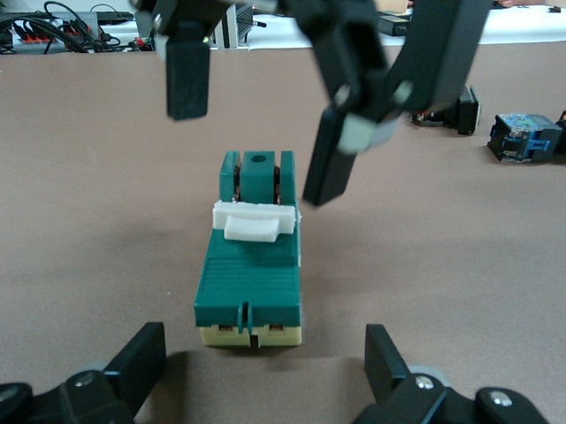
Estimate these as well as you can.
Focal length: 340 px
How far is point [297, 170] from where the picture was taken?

approximately 28.1 centimetres

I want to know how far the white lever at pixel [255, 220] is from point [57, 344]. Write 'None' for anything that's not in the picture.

approximately 10.7 centimetres

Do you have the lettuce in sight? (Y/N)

N

